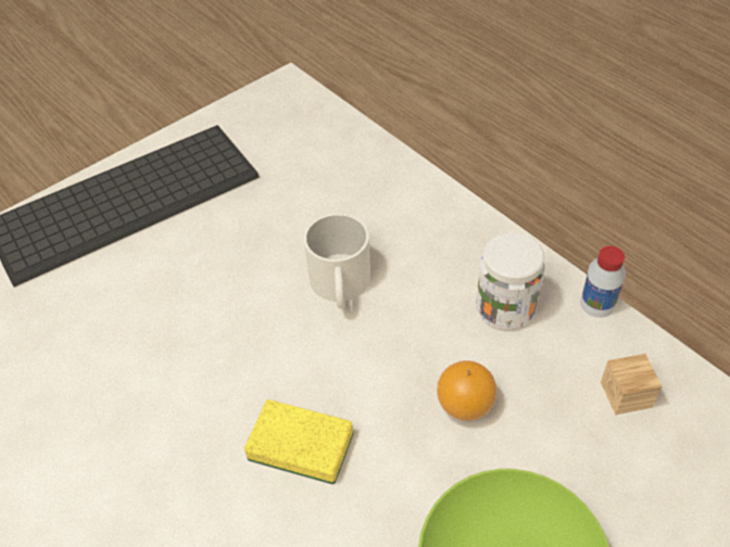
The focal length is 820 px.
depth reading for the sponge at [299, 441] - 87.9 cm.
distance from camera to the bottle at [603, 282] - 95.4 cm.
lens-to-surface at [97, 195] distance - 114.8 cm.
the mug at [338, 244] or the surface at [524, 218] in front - The mug at [338, 244].
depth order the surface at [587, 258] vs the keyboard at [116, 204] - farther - The surface at [587, 258].
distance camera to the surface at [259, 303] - 103.7 cm.
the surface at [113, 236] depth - 110.3 cm.
